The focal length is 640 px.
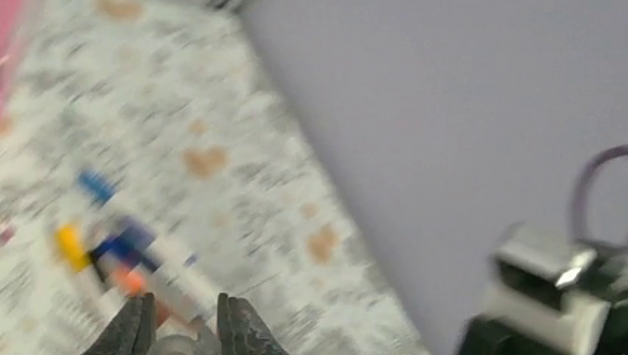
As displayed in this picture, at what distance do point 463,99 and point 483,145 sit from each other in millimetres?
59

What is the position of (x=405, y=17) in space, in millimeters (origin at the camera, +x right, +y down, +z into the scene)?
(106, -193, 822)

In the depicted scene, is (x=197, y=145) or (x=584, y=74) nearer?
(x=197, y=145)

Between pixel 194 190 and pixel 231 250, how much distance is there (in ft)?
0.231

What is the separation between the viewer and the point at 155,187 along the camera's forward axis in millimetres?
577

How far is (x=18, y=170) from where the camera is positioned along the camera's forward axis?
1.506 ft

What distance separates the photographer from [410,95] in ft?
2.704

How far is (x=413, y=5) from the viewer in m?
0.815

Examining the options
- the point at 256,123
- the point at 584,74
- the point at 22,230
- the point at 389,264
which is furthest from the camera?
the point at 389,264

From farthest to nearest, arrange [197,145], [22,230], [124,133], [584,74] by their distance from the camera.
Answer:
1. [584,74]
2. [197,145]
3. [124,133]
4. [22,230]

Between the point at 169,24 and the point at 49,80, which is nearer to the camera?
the point at 49,80

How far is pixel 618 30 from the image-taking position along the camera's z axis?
0.720 meters

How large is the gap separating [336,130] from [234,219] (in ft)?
0.899

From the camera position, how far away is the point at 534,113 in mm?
760

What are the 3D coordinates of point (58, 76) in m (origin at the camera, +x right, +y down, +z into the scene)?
(-0.232, -0.093, 0.557)

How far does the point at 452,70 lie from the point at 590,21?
0.144 meters

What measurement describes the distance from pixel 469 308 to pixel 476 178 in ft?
0.519

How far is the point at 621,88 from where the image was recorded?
0.722m

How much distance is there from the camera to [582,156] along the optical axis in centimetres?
74.2

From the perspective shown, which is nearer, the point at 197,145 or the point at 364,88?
the point at 197,145

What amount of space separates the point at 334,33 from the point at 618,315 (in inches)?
22.36

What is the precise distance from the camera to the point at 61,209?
1.547ft

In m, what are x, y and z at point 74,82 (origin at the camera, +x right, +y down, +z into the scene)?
(-0.222, -0.089, 0.569)
